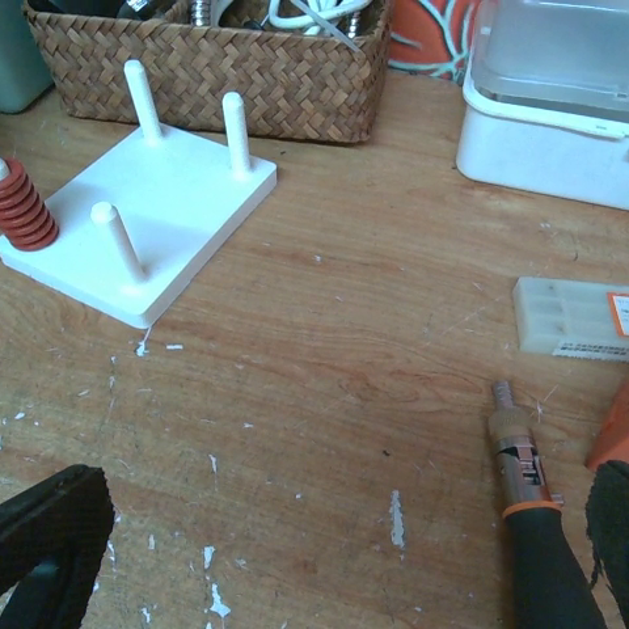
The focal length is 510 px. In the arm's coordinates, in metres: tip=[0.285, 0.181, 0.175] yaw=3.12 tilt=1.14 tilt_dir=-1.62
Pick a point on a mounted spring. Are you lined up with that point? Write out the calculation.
Mounted spring: at (12, 202)
Where the gripper would land, going straight down: (328, 614)
Offset right in the picture ≈ -0.188 m
Offset up in the picture ≈ 0.191 m
Picture right, in the arm's axes = (cos(yaw), sin(yaw)) = (cos(3.12), sin(3.12)) = (-1.000, 0.022)
Picture up, in the arm's axes = (-sin(yaw), cos(yaw)) = (-0.022, -1.000)
Move = offset right × picture right + offset up × picture up = -0.188 × (-1.000, 0.022) + 0.191 × (-0.022, -1.000) = (0.184, -0.195) m
New position = tip + move = (0.285, 0.181) + (0.184, -0.195) = (0.469, -0.014) m
Length of the move = √(0.184² + (-0.195)²) = 0.268 m
Lined up (within 0.02 m)? 0.268 ≥ 0.02, so no
